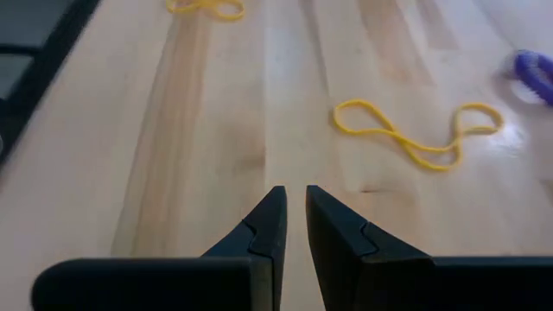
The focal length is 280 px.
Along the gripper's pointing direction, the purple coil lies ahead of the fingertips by 0.144 m.
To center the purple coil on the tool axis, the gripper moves 0.200 m right and 0.044 m up.
